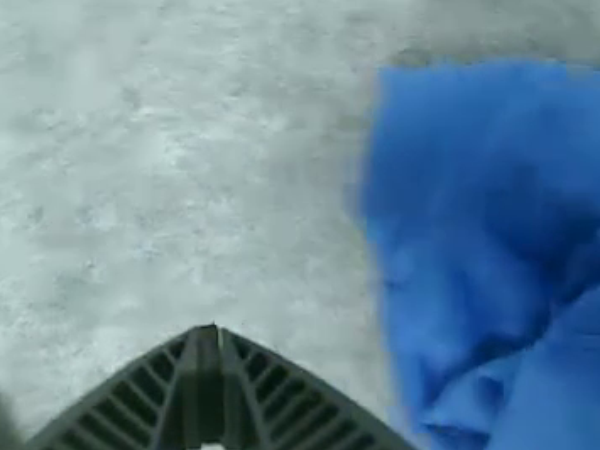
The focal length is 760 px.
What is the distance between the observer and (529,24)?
0.742 feet

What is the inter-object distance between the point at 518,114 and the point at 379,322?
0.235ft

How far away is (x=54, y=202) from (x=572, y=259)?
150 mm

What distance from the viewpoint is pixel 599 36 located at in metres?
0.224

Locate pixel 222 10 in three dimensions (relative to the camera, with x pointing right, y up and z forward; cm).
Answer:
(-2.4, 6.6, 23.3)

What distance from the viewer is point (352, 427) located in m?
0.103

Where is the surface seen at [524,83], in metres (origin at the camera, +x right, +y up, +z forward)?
(0.055, 0.035, 0.191)

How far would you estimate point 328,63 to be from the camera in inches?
9.03

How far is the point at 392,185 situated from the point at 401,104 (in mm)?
21

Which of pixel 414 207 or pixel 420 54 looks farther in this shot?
pixel 420 54

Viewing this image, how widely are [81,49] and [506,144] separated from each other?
13.1cm

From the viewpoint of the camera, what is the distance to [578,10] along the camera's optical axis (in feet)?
0.739

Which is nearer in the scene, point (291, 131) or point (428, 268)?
point (428, 268)

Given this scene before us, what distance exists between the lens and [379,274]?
0.224 meters

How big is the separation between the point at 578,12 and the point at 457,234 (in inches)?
3.19

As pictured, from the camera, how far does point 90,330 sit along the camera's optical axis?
8.96 inches

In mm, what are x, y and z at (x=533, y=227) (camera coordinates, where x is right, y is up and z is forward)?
(59, -1, 198)

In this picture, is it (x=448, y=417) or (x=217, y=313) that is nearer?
(x=448, y=417)

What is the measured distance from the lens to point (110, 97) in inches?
9.16

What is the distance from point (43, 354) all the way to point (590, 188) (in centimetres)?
16.2

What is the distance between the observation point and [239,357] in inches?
4.82
